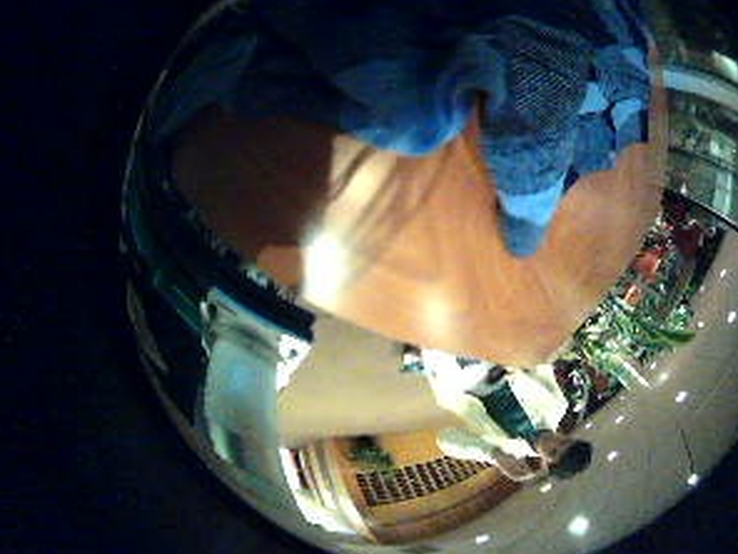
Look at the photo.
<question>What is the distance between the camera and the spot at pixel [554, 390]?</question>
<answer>53.6 centimetres.</answer>
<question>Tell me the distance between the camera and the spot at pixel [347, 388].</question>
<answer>188.2 centimetres.</answer>
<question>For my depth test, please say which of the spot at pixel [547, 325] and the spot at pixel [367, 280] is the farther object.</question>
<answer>The spot at pixel [547, 325].</answer>
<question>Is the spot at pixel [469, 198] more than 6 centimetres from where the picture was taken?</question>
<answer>Yes.</answer>
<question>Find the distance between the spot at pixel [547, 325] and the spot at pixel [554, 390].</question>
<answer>81.6 centimetres.</answer>
